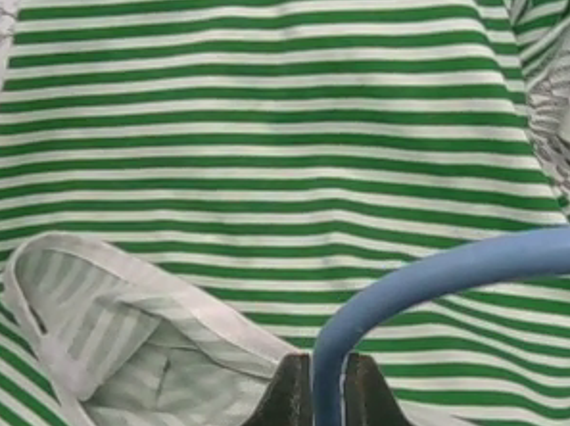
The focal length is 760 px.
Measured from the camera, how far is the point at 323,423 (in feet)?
0.391

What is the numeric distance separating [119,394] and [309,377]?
8.67 inches

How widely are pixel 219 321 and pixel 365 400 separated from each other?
0.173 m

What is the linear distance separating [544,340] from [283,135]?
0.433ft

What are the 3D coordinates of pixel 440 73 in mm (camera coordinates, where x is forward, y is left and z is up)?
(272, -56, 49)

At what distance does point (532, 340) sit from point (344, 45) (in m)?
0.129

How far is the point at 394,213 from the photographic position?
28.9 centimetres

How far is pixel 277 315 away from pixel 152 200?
76 millimetres

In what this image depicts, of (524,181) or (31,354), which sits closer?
(524,181)

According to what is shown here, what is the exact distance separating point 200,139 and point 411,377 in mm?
134

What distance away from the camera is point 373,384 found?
121 mm

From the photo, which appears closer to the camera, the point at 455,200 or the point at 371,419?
the point at 371,419

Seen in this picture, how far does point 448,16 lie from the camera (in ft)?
0.893

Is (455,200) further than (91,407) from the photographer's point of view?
No

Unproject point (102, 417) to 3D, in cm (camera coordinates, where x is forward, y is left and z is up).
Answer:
(30.9, 7.5, -8.4)

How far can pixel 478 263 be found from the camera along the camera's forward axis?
0.305 feet

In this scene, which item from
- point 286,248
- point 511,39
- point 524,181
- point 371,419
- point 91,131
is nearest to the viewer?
point 371,419

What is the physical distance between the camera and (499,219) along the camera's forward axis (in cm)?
26.9

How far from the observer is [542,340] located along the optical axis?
25.3 centimetres

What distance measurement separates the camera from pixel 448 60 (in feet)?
0.889

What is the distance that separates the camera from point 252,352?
0.279 meters

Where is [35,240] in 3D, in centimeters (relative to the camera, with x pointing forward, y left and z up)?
(32.5, 10.4, -1.2)

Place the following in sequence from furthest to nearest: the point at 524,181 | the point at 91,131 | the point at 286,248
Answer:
the point at 91,131, the point at 286,248, the point at 524,181
